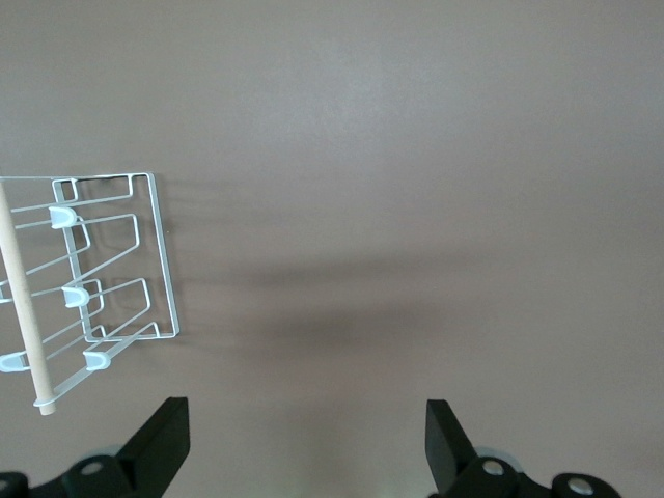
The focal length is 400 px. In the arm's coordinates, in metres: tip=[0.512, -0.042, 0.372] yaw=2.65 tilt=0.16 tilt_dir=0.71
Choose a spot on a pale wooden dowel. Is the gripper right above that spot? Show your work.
Pale wooden dowel: pixel (22, 296)
Going straight down, the gripper lands at: (343, 233)
Error right in the image ~ -0.305 m
Error up in the image ~ -0.026 m
Image right, in the arm's axes = (cos(yaw), sin(yaw)) = (cos(2.65), sin(2.65)) = (-0.882, 0.472)
Image up, in the arm's axes = (-sin(yaw), cos(yaw)) = (-0.472, -0.882)
Move = error right * image right + error up * image up = -0.305 * (-0.882, 0.472) + (-0.026) * (-0.472, -0.882) = (0.281, -0.121) m
Goal = tip + move = (0.512, -0.042) + (0.281, -0.121) = (0.793, -0.163) m
Distance to move = sqrt(0.281**2 + (-0.121)**2) = 0.306 m
Lined up (within 0.02 m)? 0.306 >= 0.02, so no
